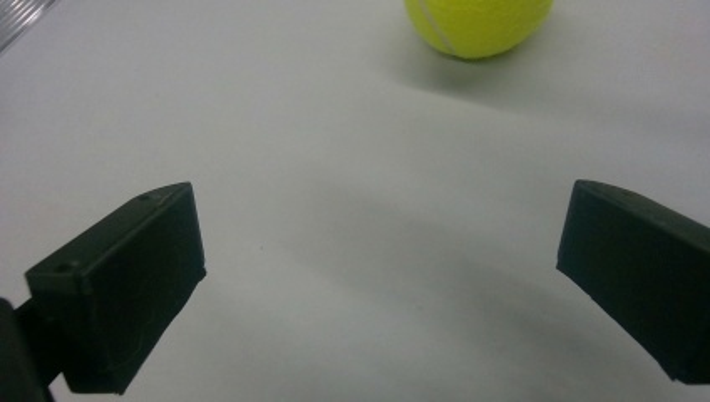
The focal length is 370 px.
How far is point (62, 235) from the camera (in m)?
0.192
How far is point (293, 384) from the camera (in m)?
0.132
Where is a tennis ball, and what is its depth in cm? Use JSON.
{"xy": [469, 29], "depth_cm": 14.5}
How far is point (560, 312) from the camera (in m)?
0.121
